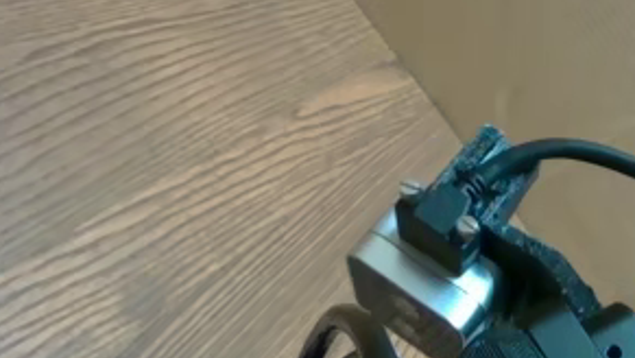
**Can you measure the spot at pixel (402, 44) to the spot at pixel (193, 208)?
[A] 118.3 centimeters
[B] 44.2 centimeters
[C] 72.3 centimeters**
B

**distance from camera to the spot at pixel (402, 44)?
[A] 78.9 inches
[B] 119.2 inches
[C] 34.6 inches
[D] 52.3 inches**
C

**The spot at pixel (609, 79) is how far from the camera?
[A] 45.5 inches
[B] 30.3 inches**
B

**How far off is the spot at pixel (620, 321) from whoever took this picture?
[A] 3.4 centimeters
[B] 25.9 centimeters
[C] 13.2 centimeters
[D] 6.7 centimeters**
C

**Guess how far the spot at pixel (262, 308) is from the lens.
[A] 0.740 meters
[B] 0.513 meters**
B

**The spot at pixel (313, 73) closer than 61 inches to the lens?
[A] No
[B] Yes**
B

